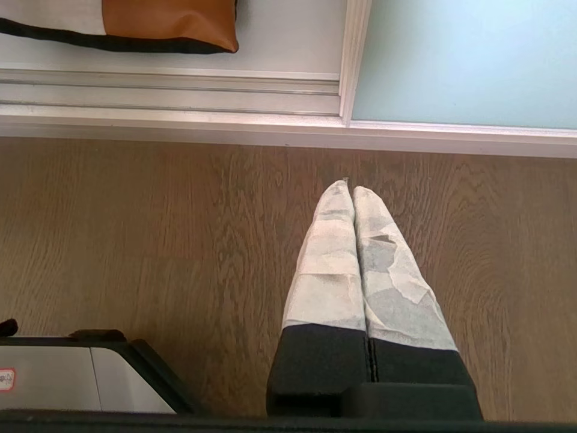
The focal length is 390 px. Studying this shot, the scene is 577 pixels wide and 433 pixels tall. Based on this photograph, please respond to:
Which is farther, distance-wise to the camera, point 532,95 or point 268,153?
point 268,153

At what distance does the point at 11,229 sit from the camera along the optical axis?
0.76 m

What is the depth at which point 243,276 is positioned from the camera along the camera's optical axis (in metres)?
0.71

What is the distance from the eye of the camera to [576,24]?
0.42m

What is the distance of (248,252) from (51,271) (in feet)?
1.18

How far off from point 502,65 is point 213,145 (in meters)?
0.52

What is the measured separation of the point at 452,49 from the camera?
0.48 m

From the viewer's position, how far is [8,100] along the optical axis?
0.74m

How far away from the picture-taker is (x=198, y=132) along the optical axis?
749mm

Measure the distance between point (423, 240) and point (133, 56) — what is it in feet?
2.08

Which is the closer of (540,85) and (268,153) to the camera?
(540,85)

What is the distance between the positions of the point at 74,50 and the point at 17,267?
0.42m

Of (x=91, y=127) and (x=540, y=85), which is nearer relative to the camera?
(x=540, y=85)

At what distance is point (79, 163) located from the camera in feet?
2.57

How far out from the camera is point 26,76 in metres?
0.75

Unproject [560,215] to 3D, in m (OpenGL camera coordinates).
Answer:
(0.518, 0.002, -0.703)

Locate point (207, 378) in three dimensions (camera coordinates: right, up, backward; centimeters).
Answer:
(-13.9, -27.8, -67.4)

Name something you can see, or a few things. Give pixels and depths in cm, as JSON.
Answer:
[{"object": "silver bottom track", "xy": [138, 95], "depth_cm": 73.1}]
